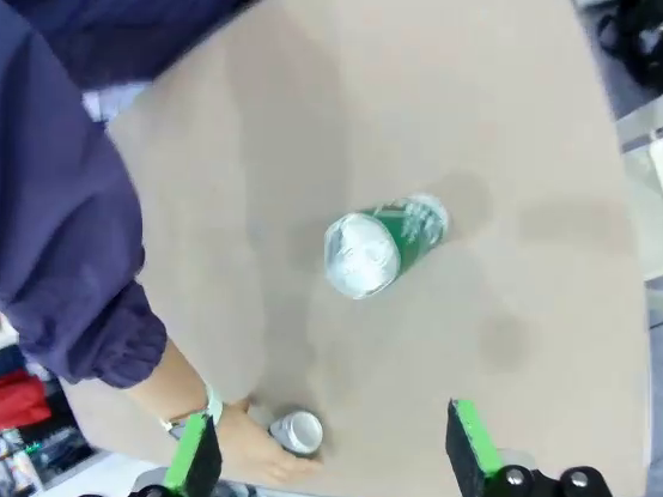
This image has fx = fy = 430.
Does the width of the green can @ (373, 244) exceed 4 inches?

no

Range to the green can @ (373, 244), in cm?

~26 centimeters

